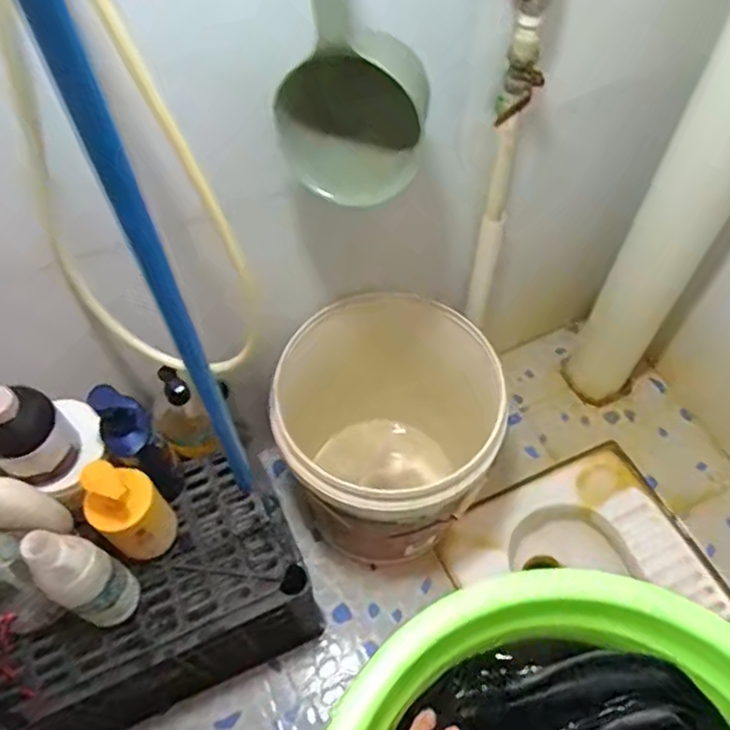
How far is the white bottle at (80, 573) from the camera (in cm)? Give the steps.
Endpoints: (21, 539), (135, 610)
Actual size ≈ 14.5 cm
Size in pixels = sqrt((135 - 21)^2 + (610 - 539)^2) = 134 px
Focal length ≈ 660 px
Distance = focal length * actual size / size in pixels = 660 * 14.5 / 134 = 71.4 cm
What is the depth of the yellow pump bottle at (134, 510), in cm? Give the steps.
Endpoints: (85, 467), (168, 550)
Actual size ≈ 13.9 cm
Size in pixels = sqrt((168 - 85)^2 + (550 - 467)^2) = 117 px
Distance = focal length * actual size / size in pixels = 660 * 13.9 / 117 = 78.4 cm
